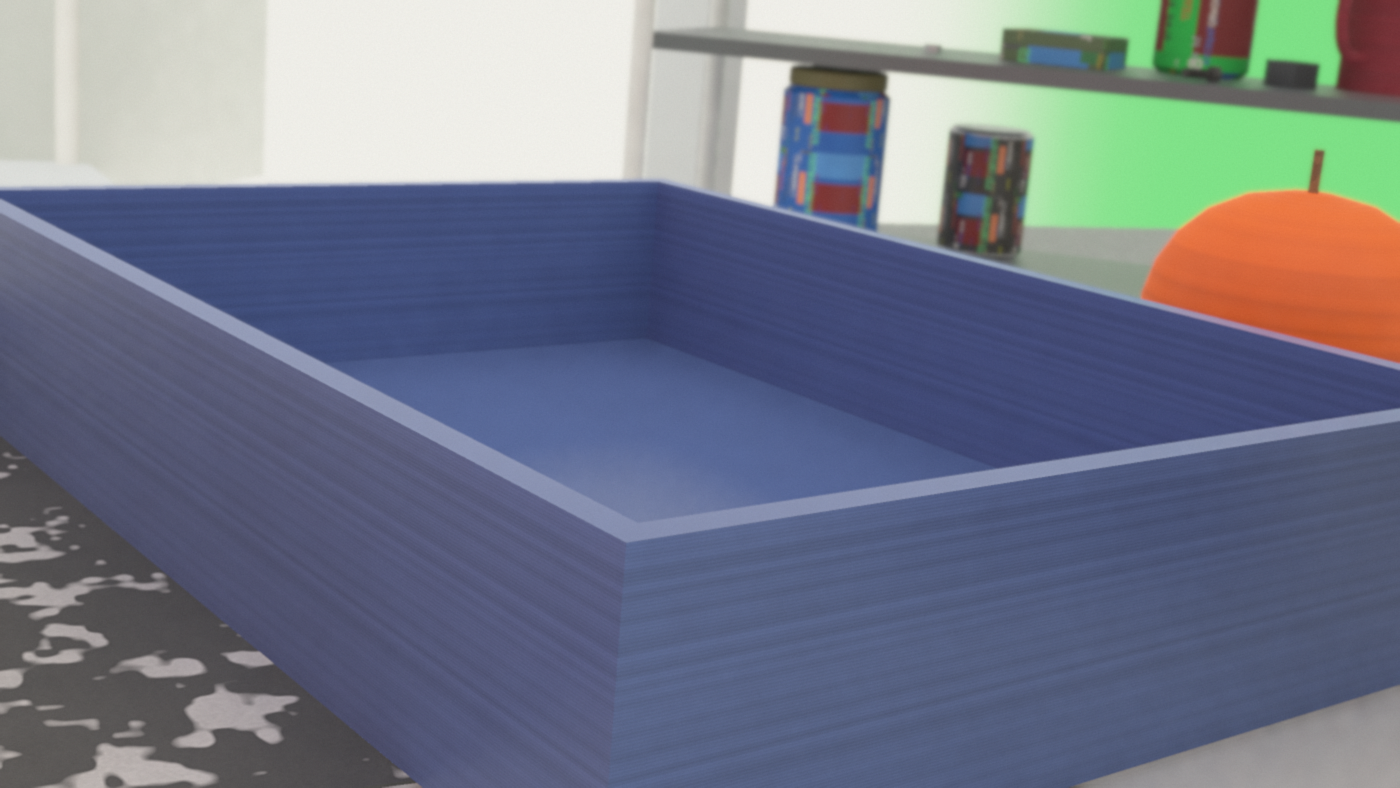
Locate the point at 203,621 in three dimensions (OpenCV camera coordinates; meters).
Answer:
(-0.080, 0.036, 0.292)

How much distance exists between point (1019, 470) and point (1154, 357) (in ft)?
0.464

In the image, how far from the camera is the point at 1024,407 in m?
0.401

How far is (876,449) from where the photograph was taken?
0.417 meters

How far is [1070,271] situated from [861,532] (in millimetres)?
1366

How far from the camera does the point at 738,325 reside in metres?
0.480

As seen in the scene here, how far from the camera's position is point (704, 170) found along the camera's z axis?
1.717m

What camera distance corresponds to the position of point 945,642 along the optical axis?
23.5 centimetres

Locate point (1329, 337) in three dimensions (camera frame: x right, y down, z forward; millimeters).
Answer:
(139, -12, 402)

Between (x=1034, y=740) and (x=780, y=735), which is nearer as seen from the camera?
(x=780, y=735)

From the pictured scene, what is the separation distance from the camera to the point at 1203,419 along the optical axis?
36.3cm

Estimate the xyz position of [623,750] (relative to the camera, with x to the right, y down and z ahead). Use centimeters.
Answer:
(-0.9, 4.0, 20.6)

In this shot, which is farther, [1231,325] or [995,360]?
[995,360]

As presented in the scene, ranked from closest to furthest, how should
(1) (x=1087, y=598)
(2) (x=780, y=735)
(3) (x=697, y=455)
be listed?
(2) (x=780, y=735) < (1) (x=1087, y=598) < (3) (x=697, y=455)

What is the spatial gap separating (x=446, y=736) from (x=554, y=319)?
0.266 meters

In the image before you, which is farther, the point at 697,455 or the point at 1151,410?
the point at 697,455

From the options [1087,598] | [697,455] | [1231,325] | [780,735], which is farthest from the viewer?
[697,455]

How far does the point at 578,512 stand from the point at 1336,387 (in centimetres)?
18.6

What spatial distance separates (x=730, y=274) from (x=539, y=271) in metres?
0.051

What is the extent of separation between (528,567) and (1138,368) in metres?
0.196

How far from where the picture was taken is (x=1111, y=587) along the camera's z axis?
25.3cm

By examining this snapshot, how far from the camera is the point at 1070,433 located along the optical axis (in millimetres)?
391

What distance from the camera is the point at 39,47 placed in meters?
4.408
